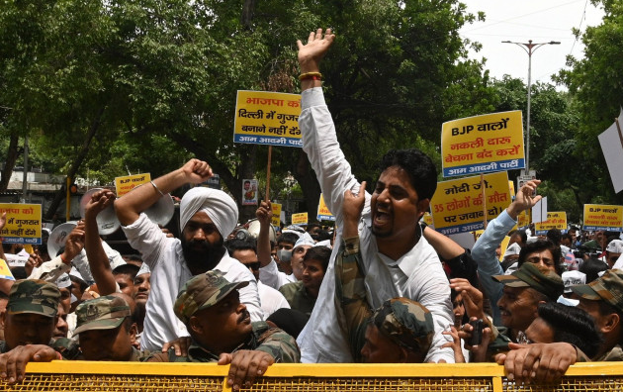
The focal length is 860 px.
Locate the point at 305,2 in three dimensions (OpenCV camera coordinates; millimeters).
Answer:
(-211, -6365, 28354)

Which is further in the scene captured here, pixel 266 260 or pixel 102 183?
pixel 102 183

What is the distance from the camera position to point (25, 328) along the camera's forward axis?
3.82 m

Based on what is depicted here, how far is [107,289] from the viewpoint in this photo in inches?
189

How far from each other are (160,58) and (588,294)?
1823 centimetres

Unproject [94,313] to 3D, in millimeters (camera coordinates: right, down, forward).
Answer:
(-911, 492, 3620)

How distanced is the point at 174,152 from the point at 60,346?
29517 mm

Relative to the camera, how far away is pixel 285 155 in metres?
31.2

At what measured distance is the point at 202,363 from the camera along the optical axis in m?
2.66

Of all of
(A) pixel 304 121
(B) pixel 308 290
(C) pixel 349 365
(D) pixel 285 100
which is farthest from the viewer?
(D) pixel 285 100

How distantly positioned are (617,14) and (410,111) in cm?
826

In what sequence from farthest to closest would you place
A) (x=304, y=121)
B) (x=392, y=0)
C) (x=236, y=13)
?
1. (x=392, y=0)
2. (x=236, y=13)
3. (x=304, y=121)

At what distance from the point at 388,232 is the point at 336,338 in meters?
0.47

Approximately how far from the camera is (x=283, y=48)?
24.2 metres

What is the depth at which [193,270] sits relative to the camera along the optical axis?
13.8ft

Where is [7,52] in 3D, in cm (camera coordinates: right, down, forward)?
(-613, -288, 1740)

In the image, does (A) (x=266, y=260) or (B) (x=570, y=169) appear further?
(B) (x=570, y=169)

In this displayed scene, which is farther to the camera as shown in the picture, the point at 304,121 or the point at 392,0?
the point at 392,0

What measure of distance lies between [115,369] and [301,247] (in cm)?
530

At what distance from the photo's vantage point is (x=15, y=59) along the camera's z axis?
705 inches

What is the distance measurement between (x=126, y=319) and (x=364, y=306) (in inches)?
42.5

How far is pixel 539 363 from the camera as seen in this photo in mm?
2500

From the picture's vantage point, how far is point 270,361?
2.64 meters
